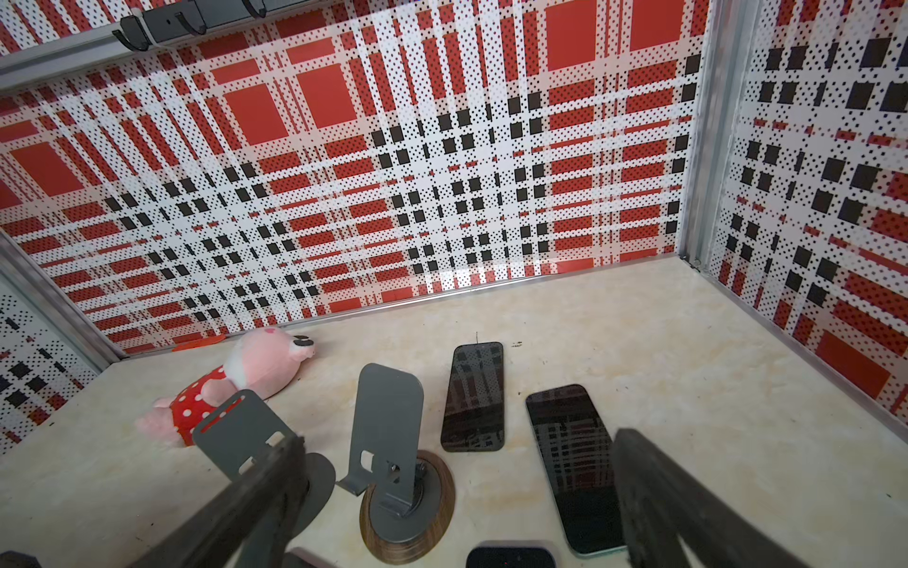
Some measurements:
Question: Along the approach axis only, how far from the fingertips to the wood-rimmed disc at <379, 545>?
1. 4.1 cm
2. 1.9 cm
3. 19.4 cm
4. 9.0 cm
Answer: 4. 9.0 cm

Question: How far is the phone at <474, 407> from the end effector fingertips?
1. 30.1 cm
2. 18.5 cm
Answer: 1. 30.1 cm

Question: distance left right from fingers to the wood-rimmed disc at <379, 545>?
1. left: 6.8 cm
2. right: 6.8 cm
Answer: 1. left: 6.8 cm

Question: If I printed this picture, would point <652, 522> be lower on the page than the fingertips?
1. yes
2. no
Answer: 1. yes

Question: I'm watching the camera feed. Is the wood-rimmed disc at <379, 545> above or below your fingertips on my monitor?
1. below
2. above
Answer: 1. below

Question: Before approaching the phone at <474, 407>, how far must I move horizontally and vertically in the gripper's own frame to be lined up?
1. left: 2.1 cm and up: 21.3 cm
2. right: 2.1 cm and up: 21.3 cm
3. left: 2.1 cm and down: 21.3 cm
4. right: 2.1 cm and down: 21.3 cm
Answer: 4. right: 2.1 cm and down: 21.3 cm

